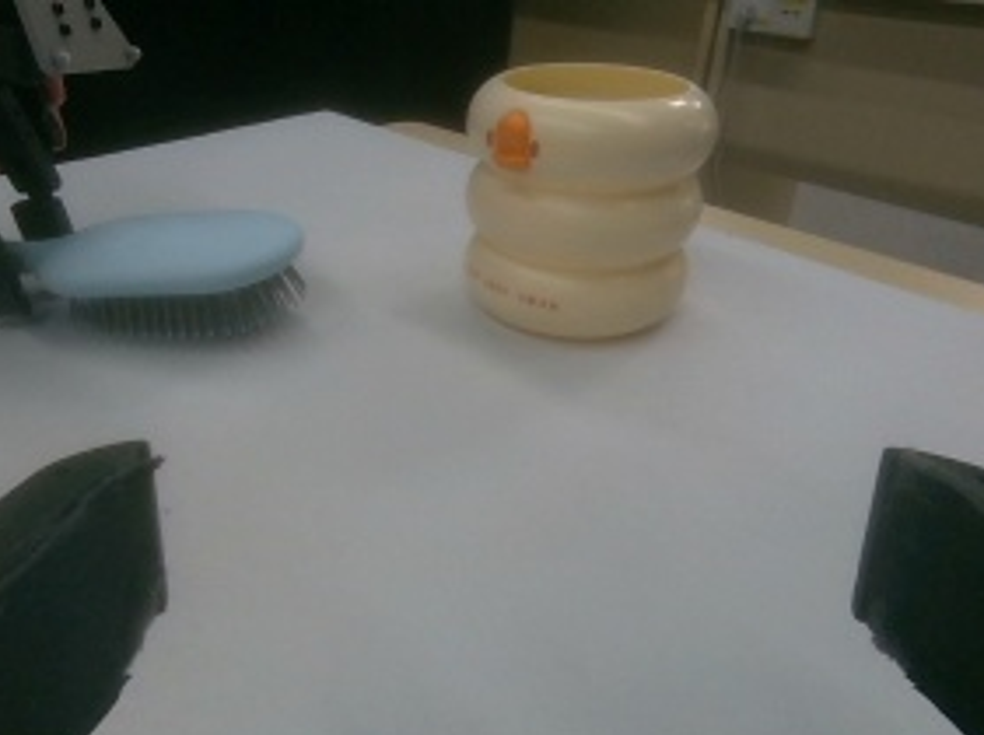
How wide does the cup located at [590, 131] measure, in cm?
Around 9.7 cm.
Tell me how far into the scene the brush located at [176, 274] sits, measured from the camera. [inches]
Around 12.6 in.
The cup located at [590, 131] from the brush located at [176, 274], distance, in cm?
Around 17.6 cm.
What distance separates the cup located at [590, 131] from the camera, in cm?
Around 28.0 cm.
